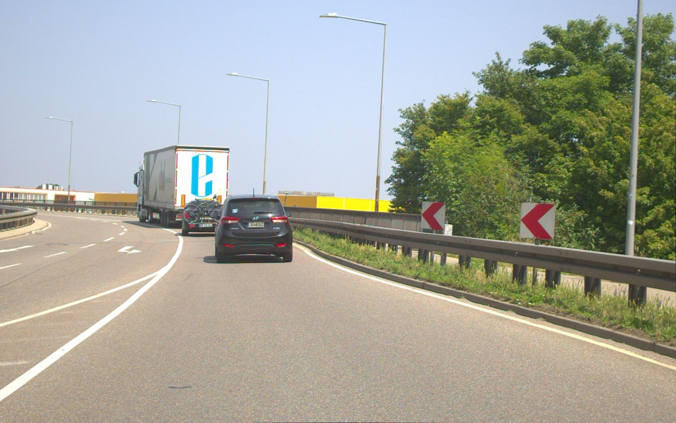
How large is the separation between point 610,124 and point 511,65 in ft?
35.7

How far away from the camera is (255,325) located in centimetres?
1430

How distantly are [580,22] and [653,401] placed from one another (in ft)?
136

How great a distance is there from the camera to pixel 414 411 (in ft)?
27.9

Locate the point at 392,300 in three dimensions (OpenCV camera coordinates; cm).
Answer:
(84, 138, 1797)

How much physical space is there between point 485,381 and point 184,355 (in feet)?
10.2

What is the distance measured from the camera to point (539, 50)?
4905 centimetres

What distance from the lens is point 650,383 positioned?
33.0ft

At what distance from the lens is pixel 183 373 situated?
407 inches

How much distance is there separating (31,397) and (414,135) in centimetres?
4108

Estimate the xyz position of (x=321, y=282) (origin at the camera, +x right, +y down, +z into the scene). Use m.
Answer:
(-0.25, 1.34, 21.67)

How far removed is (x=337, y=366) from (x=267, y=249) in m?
16.3

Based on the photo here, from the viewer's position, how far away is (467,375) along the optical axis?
34.0 feet

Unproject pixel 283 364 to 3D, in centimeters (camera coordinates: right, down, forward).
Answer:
(-47, 141, 1091)

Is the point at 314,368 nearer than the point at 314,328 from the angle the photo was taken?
Yes

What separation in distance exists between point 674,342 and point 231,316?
232 inches

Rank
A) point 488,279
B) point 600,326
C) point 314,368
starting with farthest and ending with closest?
point 488,279
point 600,326
point 314,368

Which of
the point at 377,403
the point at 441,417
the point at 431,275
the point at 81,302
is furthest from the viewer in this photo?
the point at 431,275

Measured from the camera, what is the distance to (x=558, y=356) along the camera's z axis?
11.7 meters

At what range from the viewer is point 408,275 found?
21.8 meters

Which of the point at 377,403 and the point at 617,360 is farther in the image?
the point at 617,360

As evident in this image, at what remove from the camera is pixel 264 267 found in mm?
27053

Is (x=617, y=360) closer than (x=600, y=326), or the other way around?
(x=617, y=360)
